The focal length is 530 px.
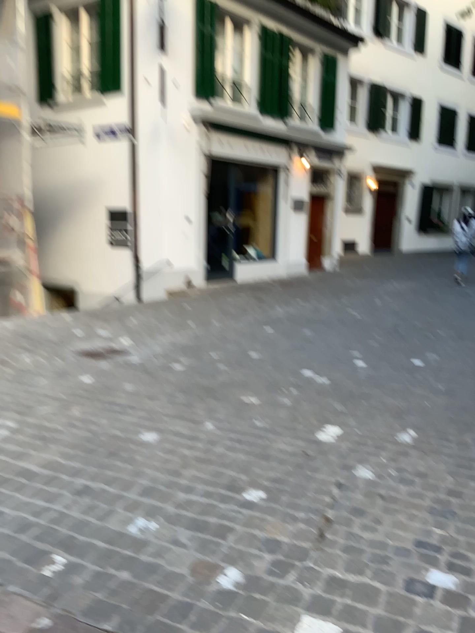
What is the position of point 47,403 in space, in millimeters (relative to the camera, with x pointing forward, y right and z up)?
(3494, -1254, -619)

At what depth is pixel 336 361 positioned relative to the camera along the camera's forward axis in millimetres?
4723

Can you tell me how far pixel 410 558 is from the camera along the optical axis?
6.16 ft

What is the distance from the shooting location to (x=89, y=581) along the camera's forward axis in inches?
69.5

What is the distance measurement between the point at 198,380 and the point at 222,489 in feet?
5.79

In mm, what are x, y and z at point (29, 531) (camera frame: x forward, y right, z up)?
(2045, -801, -861)

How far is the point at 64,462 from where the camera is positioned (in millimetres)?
2621

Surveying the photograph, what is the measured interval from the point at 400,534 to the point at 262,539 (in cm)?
54

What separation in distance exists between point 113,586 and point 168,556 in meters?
0.22

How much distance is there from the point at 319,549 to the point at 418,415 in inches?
66.0

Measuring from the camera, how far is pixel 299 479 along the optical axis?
2.46 m

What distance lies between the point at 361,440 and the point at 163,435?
110 cm

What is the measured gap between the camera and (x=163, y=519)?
2125 millimetres

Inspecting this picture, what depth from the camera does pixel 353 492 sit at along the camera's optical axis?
7.71 ft

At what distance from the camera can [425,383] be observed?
409cm

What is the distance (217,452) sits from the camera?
2754mm

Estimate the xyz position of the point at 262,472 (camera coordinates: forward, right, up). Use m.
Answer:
(2.53, 0.12, -0.78)
